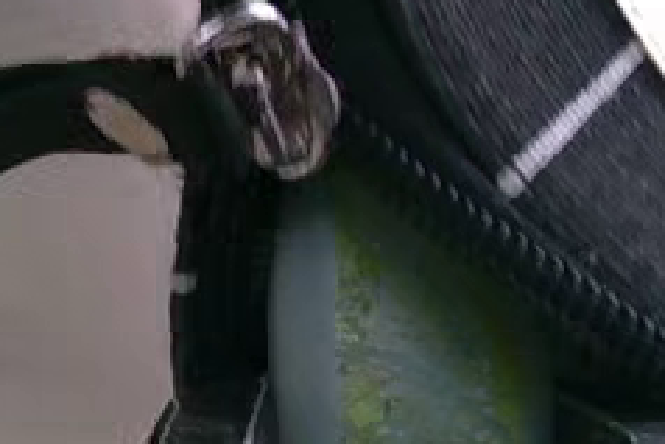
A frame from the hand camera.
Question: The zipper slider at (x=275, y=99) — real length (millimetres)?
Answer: 14 mm

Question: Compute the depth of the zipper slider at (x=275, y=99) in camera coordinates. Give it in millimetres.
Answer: 85 mm

